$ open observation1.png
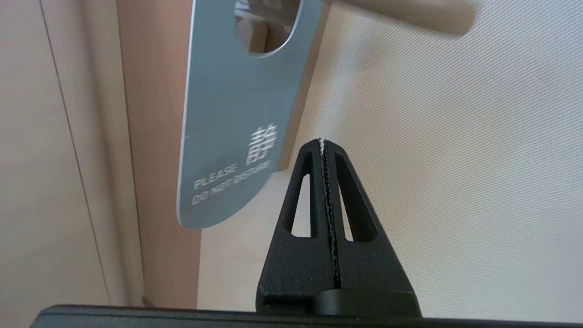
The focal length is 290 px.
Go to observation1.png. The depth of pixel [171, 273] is 69.0 centimetres.
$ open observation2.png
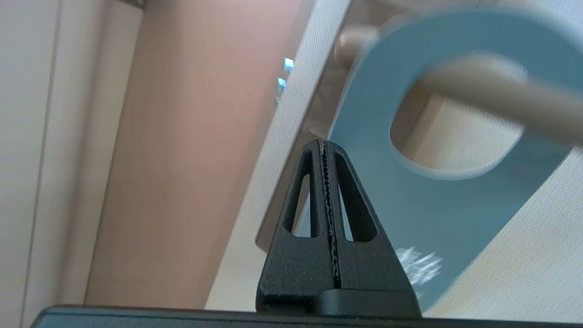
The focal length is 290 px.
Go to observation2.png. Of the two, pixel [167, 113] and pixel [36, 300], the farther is pixel [36, 300].
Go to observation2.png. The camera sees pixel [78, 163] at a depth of 42.4 centimetres.
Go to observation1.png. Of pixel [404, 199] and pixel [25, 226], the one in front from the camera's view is pixel [404, 199].
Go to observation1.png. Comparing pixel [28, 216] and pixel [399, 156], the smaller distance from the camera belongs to pixel [399, 156].
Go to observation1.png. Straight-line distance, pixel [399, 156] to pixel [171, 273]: 67.2 centimetres.
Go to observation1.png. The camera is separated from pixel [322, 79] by 20.1 centimetres.
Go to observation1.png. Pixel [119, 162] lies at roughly 59.7 centimetres from the camera.
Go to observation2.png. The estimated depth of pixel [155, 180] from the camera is 41.6 centimetres.
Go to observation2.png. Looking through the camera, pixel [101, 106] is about 41.2 centimetres away.
